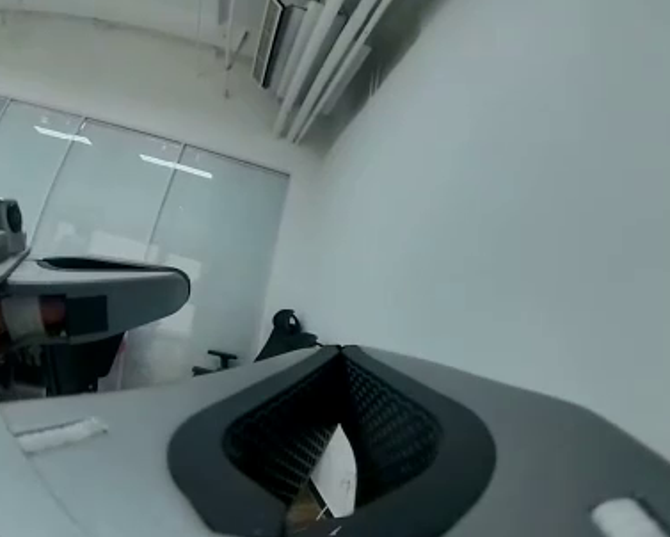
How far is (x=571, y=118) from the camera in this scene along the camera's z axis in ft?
1.393

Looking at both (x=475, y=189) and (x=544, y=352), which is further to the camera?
(x=475, y=189)

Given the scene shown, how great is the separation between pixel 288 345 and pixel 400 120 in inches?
58.41

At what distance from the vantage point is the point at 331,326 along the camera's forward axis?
5.032ft

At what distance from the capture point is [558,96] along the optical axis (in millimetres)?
448

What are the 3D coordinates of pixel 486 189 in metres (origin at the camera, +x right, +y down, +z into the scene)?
(0.429, -0.213, 0.671)

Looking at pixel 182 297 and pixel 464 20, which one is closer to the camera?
pixel 182 297

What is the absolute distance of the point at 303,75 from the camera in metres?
1.637

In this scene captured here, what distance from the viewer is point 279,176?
97.20 inches

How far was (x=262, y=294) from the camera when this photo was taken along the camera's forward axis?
2393 millimetres

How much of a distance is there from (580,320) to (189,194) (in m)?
2.597

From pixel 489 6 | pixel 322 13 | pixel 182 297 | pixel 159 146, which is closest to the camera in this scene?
pixel 182 297

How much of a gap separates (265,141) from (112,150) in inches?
57.05

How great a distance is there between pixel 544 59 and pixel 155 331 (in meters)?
2.803

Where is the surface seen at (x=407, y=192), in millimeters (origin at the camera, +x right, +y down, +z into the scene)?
(301, -306, 1048)

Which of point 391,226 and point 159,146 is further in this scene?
point 159,146

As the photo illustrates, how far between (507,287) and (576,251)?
0.608 feet

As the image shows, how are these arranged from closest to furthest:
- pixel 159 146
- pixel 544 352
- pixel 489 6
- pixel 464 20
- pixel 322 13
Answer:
pixel 544 352, pixel 489 6, pixel 464 20, pixel 322 13, pixel 159 146

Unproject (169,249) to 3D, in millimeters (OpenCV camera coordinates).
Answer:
(-1404, -119, 2105)

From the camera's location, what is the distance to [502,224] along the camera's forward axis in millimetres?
614

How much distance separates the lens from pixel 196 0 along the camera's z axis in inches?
60.66

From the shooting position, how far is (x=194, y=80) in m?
2.112

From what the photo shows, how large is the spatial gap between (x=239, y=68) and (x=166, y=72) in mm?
761
